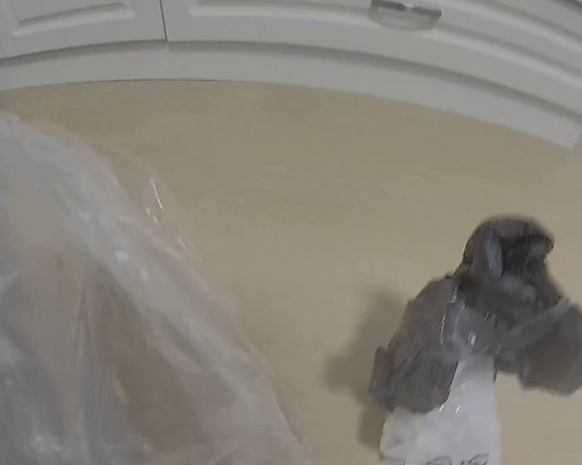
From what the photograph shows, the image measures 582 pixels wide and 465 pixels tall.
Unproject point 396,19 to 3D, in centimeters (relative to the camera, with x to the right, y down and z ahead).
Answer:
(17.6, -34.5, 53.8)

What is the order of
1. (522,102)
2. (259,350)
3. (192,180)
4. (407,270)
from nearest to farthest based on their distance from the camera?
1. (259,350)
2. (407,270)
3. (192,180)
4. (522,102)

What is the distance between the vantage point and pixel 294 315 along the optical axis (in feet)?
1.054

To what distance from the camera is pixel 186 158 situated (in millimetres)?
482

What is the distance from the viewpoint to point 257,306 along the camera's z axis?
1.064ft

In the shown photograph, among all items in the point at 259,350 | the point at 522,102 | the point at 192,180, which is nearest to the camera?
the point at 259,350

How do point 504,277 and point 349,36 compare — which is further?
point 349,36

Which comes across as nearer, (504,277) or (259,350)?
(504,277)

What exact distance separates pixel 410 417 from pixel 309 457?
8.5cm

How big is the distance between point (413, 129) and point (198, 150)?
34.8cm

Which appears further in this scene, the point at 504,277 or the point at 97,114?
the point at 97,114

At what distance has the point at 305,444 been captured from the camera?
24.0 cm

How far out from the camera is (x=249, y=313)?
0.318 meters

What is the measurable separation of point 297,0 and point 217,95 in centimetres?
21.2

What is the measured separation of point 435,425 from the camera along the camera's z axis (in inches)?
8.00

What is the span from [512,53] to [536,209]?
268 mm

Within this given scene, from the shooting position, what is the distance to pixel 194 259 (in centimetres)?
35.1

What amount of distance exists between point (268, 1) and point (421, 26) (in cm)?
24.6

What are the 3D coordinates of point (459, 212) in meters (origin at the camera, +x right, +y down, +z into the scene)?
(0.220, -0.031, 0.450)

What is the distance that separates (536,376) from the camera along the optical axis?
162 mm

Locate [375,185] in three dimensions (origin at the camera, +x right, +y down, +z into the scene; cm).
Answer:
(11.1, -6.3, 46.8)

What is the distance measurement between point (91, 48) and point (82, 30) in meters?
0.044

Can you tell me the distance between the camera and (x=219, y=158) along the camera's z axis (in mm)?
484
